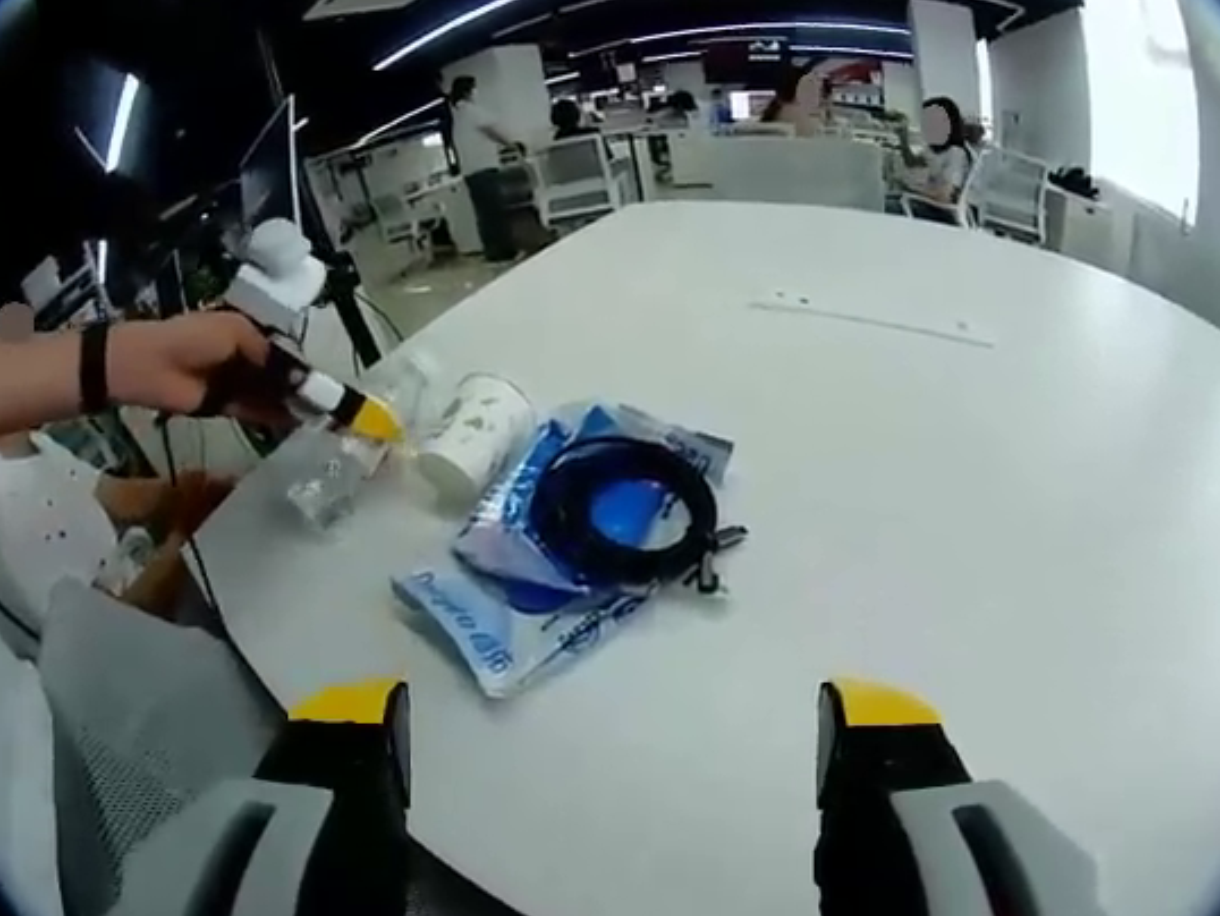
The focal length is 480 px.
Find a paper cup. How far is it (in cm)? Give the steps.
Position in the image: (490, 418)
Endpoints: (433, 484), (511, 387)
Span in the image = √((511 − 433)² + (484 − 387)²) = 124 px
Real span ≈ 9.2 cm
Distance from the camera = focal length × real span / span in the image = 480 × 9.2 / 124 = 35.6 cm
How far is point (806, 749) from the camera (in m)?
0.18
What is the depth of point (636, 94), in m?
2.69
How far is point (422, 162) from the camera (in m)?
3.69
